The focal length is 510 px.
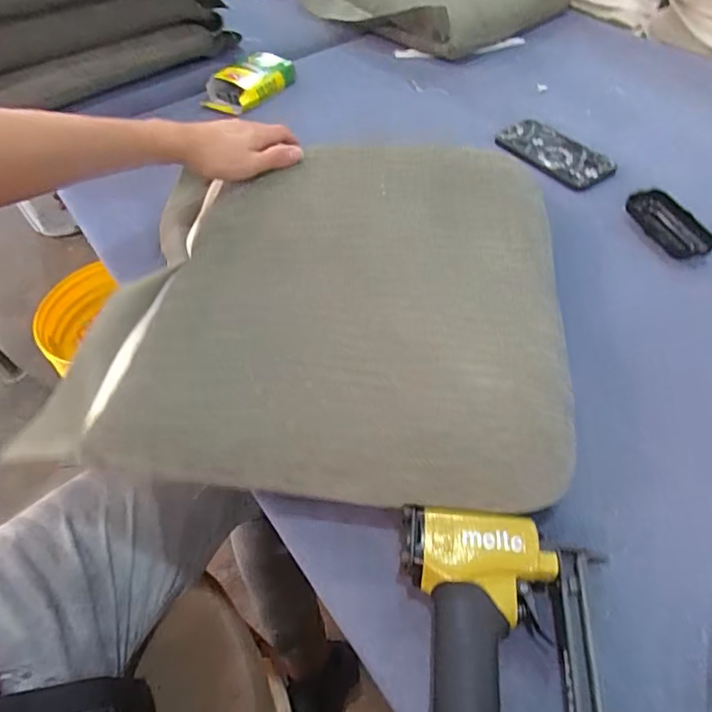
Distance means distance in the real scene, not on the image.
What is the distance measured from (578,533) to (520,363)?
13.2 centimetres

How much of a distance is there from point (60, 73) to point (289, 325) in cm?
67.6

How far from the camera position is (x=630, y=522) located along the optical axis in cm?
39.6

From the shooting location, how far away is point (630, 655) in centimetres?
34.0

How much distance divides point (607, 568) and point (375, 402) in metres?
0.206

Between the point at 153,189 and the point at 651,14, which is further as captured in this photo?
the point at 651,14

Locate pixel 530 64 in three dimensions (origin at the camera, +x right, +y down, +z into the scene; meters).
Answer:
(0.304, -0.509, 0.870)

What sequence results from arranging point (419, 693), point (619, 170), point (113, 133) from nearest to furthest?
point (419, 693) → point (113, 133) → point (619, 170)

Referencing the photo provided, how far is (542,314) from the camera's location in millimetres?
441

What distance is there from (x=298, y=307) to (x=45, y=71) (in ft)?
2.180

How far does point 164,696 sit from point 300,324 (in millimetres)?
376

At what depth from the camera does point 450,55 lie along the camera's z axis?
87.1cm

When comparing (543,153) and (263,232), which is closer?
(263,232)

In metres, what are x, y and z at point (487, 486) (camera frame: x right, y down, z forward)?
(0.093, 0.092, 0.362)

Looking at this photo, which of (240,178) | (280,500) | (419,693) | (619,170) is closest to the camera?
(419,693)

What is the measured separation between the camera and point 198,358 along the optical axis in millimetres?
418

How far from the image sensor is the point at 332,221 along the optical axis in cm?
52.9

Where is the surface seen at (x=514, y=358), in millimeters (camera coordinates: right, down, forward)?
(126, 1, 405)

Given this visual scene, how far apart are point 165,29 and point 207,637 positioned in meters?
0.892

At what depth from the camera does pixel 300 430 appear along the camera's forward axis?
0.377m

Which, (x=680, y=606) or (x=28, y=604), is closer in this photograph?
(x=680, y=606)

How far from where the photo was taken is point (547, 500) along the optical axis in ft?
1.205

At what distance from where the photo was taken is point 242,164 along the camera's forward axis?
1.885ft
